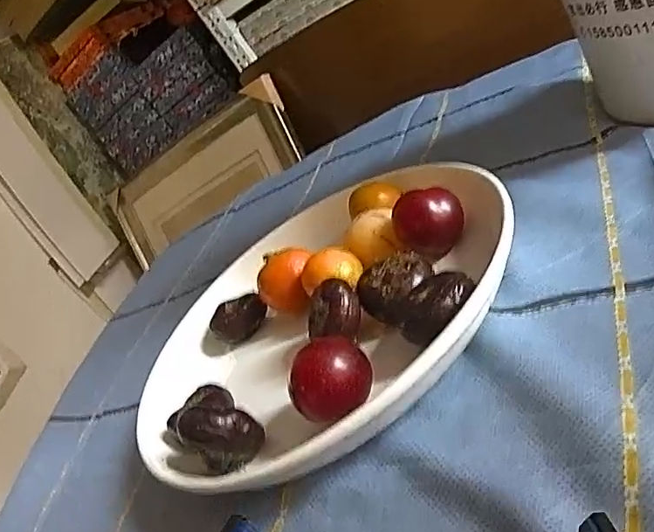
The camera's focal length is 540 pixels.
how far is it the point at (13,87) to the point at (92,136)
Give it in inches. 13.0in
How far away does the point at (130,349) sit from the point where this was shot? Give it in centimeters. 54.7cm
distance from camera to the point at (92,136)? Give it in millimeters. 1598mm
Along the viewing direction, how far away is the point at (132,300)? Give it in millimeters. 686mm
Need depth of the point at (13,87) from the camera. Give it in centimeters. 139.3cm
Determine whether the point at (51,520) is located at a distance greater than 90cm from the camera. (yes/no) no
